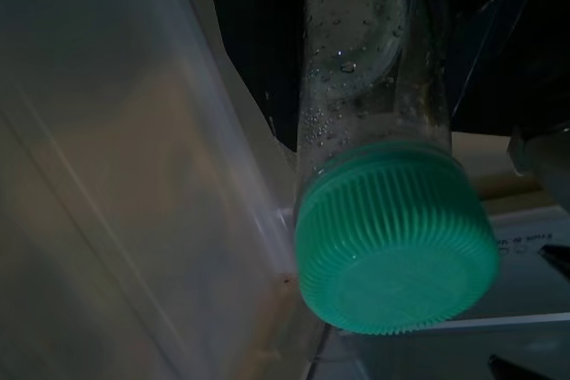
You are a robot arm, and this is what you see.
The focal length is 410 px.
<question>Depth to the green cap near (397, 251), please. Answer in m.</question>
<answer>About 0.058 m from the camera.</answer>
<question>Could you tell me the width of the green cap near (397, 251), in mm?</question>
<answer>I'd put it at 30 mm.</answer>
